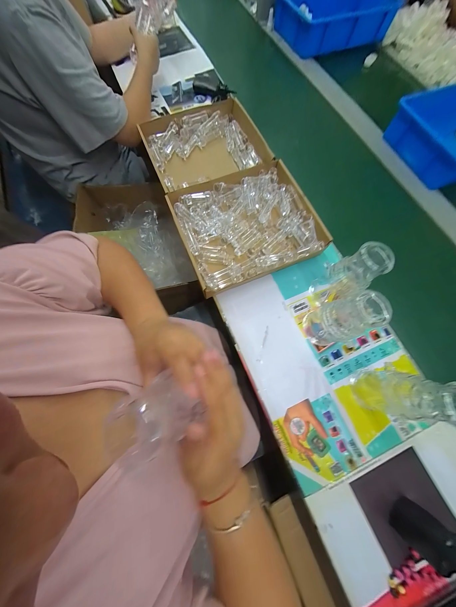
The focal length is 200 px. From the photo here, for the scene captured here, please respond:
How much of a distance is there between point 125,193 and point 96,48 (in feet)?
1.814

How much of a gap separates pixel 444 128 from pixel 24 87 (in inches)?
46.68

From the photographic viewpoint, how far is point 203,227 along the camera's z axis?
486 mm

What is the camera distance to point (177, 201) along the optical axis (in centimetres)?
49.4

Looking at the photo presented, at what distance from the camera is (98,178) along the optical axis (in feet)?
2.234

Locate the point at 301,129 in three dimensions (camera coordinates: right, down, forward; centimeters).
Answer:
(28.2, -67.4, 76.2)

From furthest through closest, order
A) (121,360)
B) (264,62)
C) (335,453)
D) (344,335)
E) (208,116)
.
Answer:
(264,62) → (208,116) → (335,453) → (344,335) → (121,360)

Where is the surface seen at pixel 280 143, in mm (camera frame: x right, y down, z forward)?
(215, -663, 815)

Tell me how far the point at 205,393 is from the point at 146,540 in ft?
0.413

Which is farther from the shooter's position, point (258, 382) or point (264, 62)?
point (264, 62)

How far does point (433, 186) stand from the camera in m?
0.583

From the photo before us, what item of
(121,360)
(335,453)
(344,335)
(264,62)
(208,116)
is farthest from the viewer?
(264,62)

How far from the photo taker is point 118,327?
291mm

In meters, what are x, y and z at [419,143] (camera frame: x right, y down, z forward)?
(0.534, -0.447, 0.551)

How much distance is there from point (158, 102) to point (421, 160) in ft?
2.716

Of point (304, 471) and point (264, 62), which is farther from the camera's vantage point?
point (264, 62)

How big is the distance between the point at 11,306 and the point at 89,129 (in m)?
0.594

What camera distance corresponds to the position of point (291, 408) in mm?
398

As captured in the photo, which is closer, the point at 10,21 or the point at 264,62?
the point at 10,21

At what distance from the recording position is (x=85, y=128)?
0.524 meters

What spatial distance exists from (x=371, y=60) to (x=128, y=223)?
3.715ft

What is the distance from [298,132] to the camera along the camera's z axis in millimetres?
777

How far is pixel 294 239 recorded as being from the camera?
495mm
